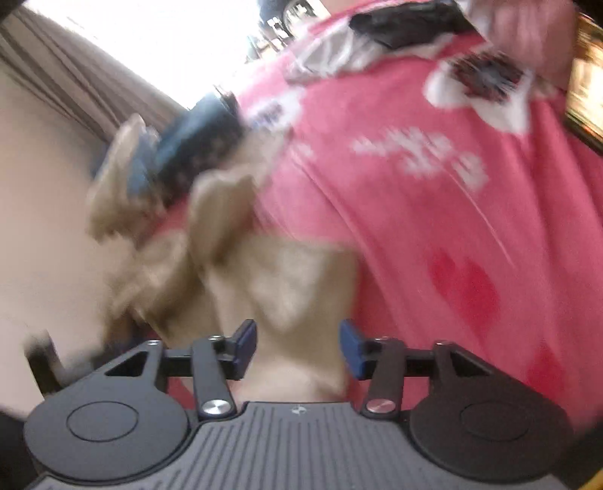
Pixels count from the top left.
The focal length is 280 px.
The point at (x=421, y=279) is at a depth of 24.2 cm.
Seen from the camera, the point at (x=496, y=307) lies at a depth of 18.9 cm.
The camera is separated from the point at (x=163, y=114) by 155.5 cm.
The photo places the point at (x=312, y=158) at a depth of 40.3 cm.
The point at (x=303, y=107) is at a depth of 49.8 cm.
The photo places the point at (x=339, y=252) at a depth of 29.7 cm.
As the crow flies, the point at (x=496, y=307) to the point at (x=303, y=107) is 48.8 cm.
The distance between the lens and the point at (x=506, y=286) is 19.0 cm.
